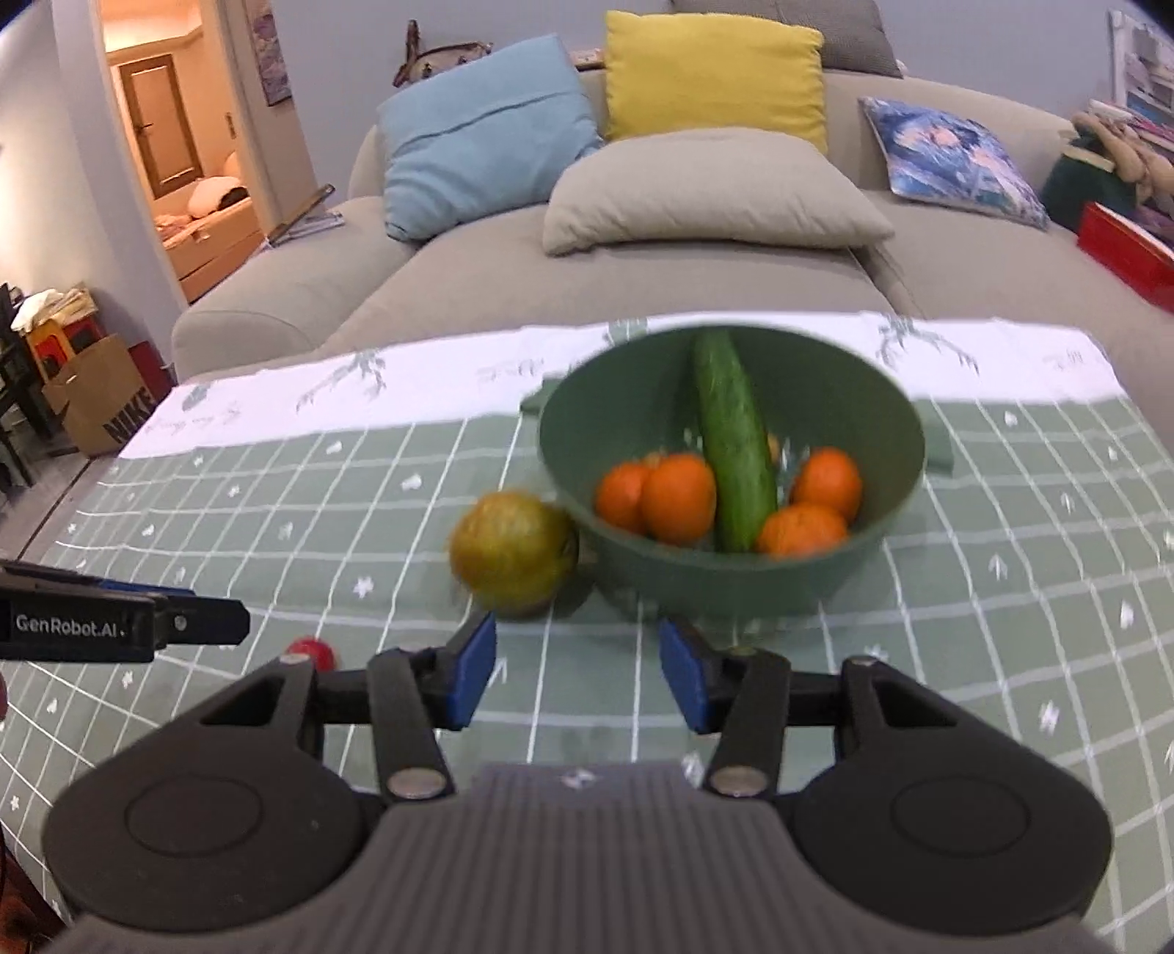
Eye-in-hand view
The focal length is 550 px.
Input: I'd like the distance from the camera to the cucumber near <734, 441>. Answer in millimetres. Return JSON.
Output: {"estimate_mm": 287}
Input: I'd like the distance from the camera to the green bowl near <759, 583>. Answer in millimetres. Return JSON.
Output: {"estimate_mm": 212}
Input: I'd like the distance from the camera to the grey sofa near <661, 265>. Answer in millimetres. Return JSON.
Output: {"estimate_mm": 619}
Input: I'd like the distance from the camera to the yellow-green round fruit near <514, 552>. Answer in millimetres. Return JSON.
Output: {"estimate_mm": 259}
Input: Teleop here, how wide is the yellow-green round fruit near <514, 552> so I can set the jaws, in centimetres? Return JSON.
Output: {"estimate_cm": 6.1}
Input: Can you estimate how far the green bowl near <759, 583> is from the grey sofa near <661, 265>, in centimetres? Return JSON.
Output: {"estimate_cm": 51.4}
